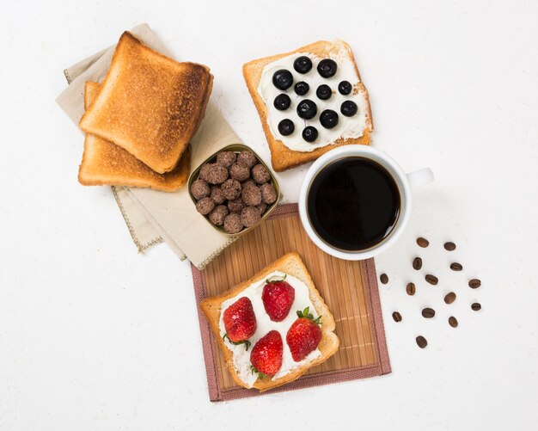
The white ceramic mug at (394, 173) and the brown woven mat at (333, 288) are 13 centimetres apart.
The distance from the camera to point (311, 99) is 67 centimetres.
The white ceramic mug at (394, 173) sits 62 centimetres from the camera.
